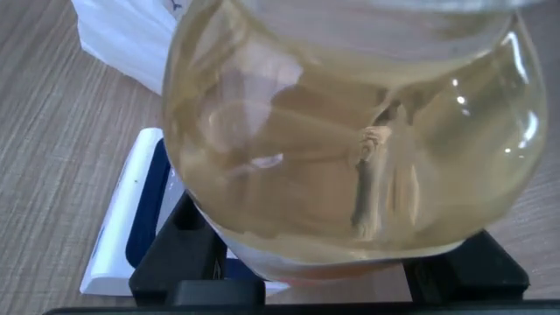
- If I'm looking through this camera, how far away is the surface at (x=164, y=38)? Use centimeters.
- Estimated at 20.7 cm.
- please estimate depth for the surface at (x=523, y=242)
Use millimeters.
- Maybe 236 mm.
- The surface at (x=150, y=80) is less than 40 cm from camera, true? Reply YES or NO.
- YES
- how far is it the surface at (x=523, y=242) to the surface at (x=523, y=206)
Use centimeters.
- Close to 3.0 cm.
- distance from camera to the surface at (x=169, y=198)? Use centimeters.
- 18.3 cm.
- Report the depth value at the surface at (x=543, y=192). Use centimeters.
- Its depth is about 23.5 cm.
